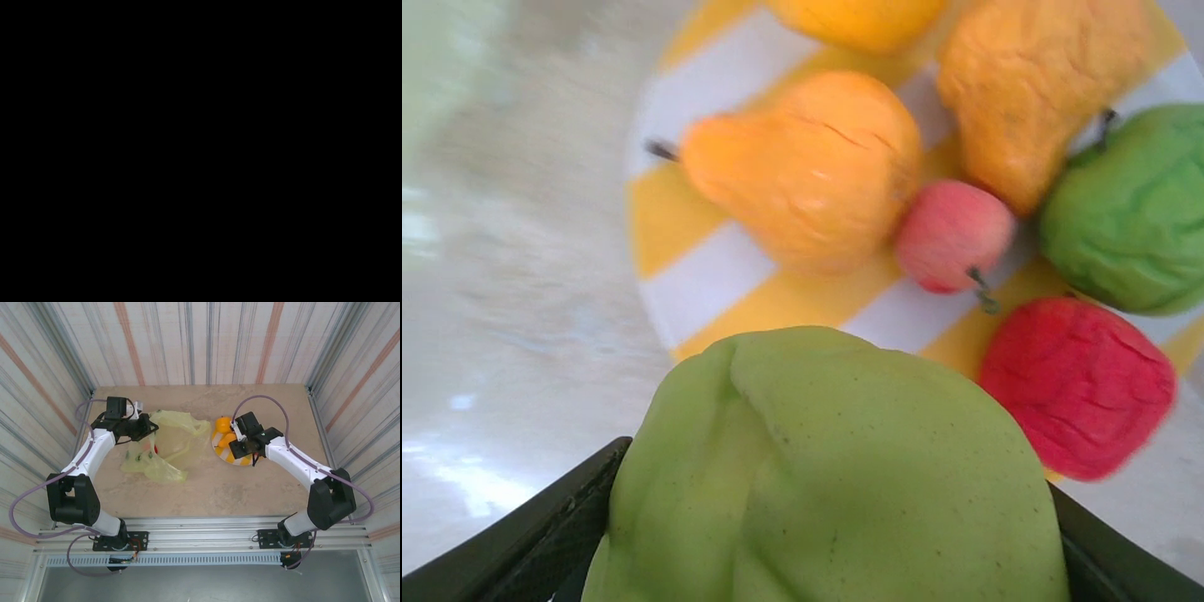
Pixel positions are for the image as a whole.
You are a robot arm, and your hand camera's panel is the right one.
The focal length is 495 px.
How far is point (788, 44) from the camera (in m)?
0.209
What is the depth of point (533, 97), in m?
0.211
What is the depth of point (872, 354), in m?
0.083
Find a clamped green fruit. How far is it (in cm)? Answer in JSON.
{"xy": [828, 476], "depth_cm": 6.7}
